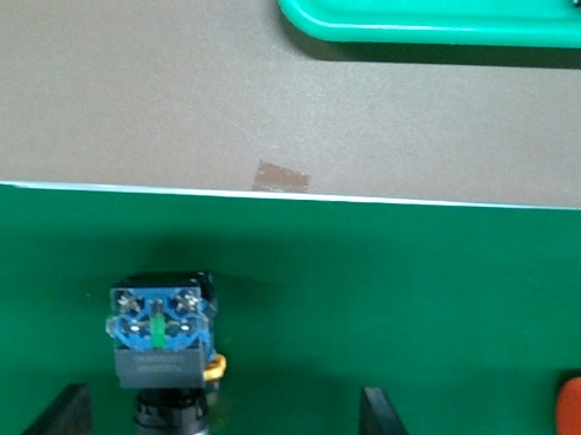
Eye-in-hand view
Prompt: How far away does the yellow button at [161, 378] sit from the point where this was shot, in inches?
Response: 6.2

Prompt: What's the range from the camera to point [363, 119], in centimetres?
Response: 25.1

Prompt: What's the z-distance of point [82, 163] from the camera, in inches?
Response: 9.8

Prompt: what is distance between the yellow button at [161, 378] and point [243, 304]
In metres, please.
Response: 0.045

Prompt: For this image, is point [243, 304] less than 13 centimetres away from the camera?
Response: No

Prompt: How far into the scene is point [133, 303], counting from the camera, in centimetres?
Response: 15.6

